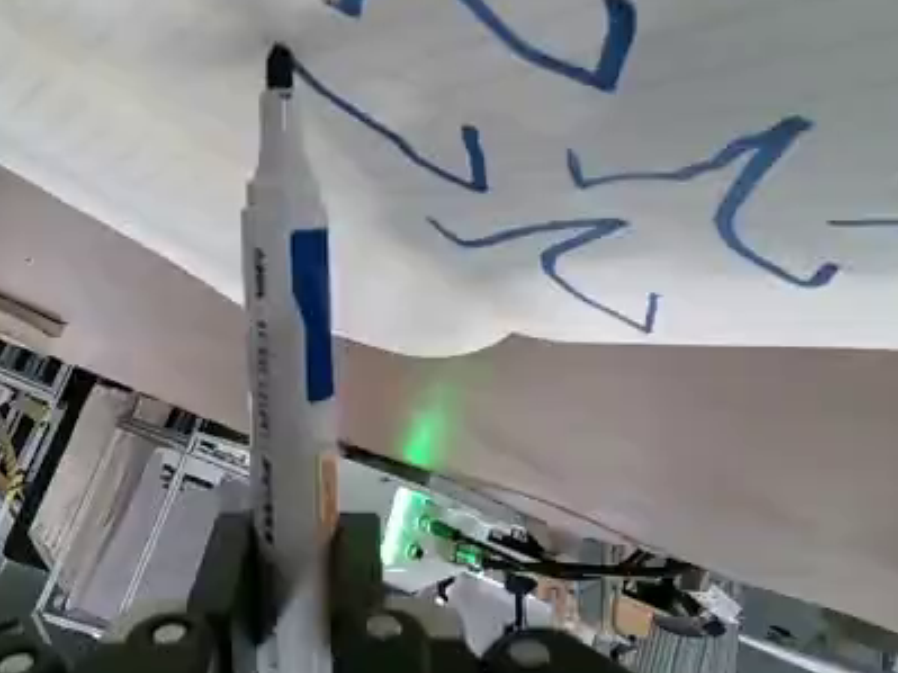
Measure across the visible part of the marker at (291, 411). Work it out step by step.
Real span ≈ 1.3 cm
Edges: (253, 413), (334, 410)
Span in the image = sqrt((334 - 253)^2 + (413 - 410)^2) = 81 px
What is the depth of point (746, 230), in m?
0.144
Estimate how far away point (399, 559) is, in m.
0.854
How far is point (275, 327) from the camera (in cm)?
12.9
